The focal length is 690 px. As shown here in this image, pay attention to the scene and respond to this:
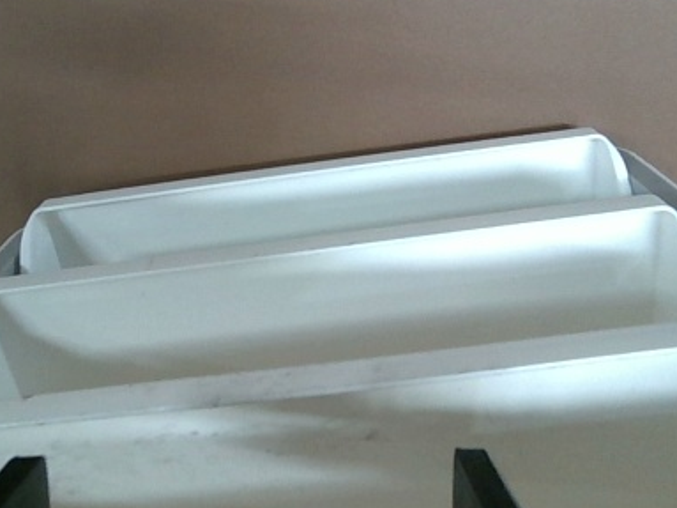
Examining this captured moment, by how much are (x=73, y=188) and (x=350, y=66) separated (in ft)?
0.460

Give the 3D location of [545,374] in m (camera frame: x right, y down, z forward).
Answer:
(0.051, 0.029, 0.174)

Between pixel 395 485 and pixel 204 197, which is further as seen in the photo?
pixel 204 197

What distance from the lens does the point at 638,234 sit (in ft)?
0.762

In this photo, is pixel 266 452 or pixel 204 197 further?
pixel 204 197

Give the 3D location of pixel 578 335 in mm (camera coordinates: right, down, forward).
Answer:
(61, 21, 181)

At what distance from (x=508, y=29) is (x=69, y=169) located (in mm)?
204

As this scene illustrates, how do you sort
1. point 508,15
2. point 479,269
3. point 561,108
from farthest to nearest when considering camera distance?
point 561,108 → point 508,15 → point 479,269

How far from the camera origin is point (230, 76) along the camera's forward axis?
0.954 ft

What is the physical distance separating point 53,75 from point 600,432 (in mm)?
250

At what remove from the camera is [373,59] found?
0.952 ft

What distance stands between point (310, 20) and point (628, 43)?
0.445ft

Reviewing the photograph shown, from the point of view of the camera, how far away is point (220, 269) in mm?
240

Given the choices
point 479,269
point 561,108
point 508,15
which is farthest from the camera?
point 561,108

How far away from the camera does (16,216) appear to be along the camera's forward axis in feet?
1.043

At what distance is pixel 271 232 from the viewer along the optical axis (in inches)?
12.02

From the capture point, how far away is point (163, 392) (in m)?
0.182

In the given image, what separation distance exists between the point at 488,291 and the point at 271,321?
0.251ft

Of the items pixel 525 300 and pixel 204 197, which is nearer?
pixel 525 300

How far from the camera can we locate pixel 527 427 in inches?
7.09

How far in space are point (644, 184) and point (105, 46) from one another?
0.743 ft

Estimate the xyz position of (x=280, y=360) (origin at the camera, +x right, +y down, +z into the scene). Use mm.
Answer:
(-22, 38, 253)

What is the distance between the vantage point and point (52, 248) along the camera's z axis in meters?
0.299
